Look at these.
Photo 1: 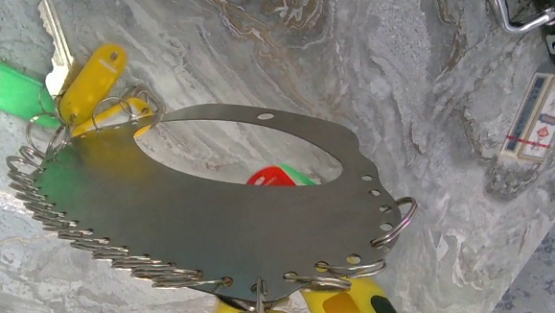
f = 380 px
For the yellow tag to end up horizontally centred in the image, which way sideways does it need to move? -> right
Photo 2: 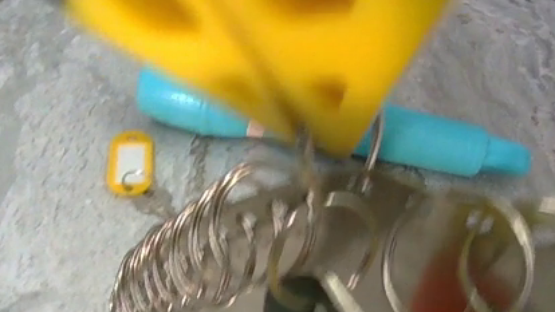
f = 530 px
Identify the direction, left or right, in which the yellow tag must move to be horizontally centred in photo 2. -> right
